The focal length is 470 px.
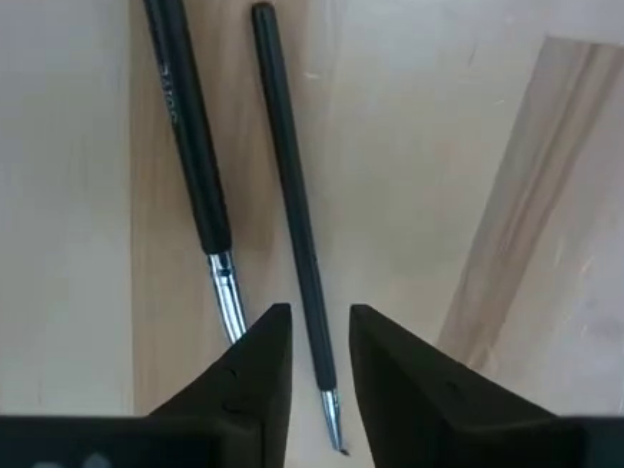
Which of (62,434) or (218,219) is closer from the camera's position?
(62,434)

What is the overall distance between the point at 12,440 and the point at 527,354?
147 mm

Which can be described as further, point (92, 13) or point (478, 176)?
point (478, 176)

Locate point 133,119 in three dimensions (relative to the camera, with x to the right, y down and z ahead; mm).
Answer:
(-38, -24, 96)

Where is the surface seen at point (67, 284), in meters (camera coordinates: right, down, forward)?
(-0.060, 0.012, 0.110)

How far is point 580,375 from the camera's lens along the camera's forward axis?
15.7 cm

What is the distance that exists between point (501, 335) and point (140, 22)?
12.7 centimetres

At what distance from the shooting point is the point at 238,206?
0.109 metres

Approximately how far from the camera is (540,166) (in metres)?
0.119

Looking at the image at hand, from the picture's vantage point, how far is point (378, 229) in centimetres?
11.9

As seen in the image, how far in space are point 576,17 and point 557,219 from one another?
1.93 inches

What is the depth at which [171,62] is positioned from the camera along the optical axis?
90mm

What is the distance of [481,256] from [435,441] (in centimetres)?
7.5

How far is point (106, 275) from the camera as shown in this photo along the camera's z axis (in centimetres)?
11.1

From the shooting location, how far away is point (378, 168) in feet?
0.365

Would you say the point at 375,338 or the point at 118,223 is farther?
the point at 118,223

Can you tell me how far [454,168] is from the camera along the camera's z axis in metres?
0.115
